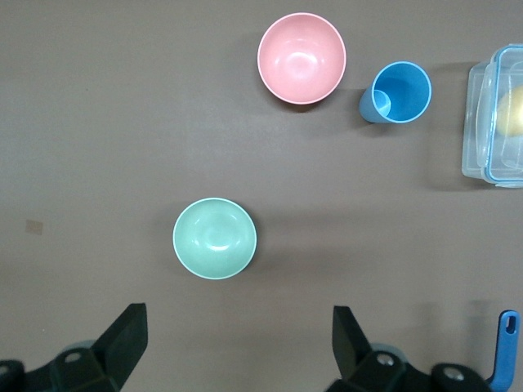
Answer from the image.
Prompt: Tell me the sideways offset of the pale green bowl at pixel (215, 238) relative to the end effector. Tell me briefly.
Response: Roughly 7.0 cm to the left.

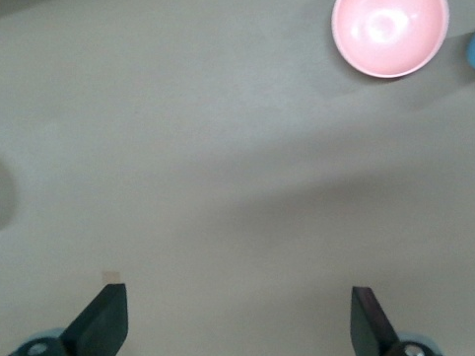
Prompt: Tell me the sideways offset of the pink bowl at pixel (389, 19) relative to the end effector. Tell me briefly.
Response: Roughly 17.3 cm to the right.

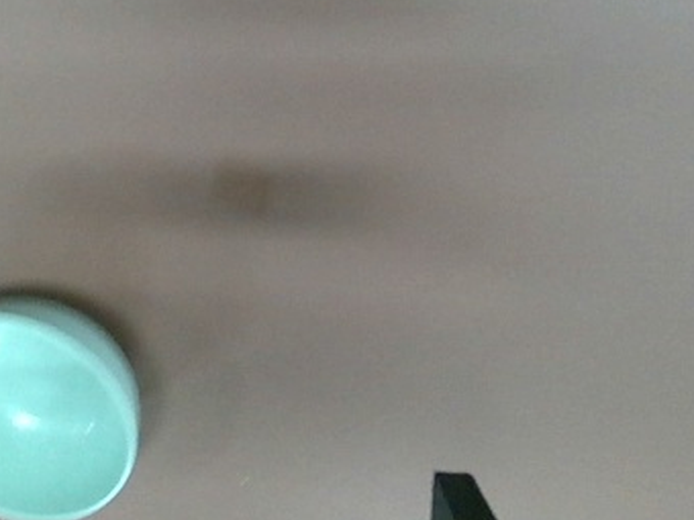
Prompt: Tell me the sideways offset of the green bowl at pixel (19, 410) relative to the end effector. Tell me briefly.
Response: Roughly 12.5 cm to the left.

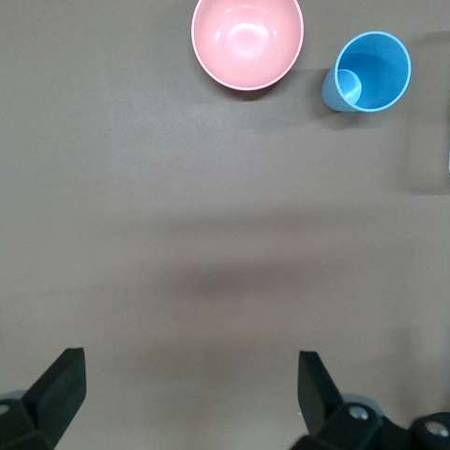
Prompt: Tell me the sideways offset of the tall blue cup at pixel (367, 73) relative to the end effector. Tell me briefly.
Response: Roughly 20.5 cm to the right.

